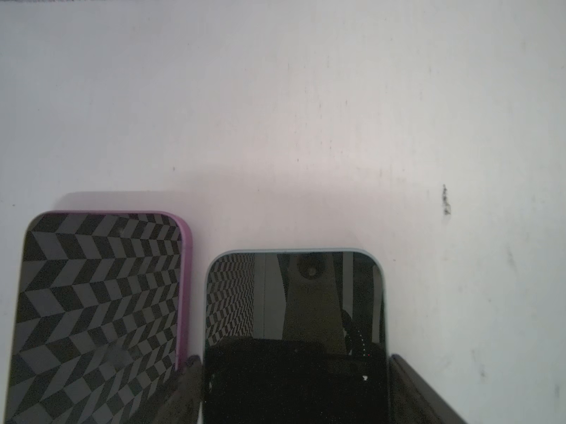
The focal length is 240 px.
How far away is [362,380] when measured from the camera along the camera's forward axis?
0.267 ft

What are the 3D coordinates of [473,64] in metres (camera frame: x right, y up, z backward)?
(0.092, 0.067, -0.118)

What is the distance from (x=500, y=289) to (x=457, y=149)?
0.060 meters

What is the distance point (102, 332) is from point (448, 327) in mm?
144

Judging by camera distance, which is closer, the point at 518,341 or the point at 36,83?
the point at 518,341

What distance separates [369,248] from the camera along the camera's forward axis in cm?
10.4

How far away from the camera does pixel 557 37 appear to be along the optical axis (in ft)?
0.384

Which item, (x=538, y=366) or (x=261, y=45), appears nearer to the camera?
(x=538, y=366)

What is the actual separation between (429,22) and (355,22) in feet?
0.119

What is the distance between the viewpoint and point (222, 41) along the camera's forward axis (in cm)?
13.2

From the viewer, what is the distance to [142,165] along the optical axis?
0.121 metres

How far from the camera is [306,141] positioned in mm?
117

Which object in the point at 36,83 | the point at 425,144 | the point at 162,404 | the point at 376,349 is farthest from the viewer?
the point at 36,83

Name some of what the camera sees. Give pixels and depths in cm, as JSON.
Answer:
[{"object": "table", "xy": [293, 110], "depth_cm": 12.1}, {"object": "pink phone", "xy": [98, 312], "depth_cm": 9.9}, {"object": "blue phone", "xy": [293, 293], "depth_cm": 9.1}]

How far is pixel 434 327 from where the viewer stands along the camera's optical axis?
9.6cm

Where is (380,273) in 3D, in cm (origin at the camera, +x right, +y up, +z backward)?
(3.9, -2.3, -9.2)

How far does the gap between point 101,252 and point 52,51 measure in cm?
11.5

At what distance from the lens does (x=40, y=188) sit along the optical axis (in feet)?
0.407
